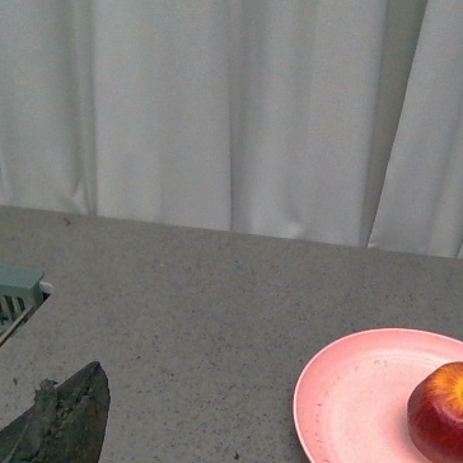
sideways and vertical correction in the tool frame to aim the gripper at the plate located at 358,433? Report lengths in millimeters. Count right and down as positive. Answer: [69, 263]
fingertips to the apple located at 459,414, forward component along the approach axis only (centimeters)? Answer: 19.9
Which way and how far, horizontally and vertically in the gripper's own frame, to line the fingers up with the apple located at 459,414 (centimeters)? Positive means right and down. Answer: [13.3, 20.3]
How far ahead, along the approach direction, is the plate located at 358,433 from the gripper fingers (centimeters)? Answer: 23.8
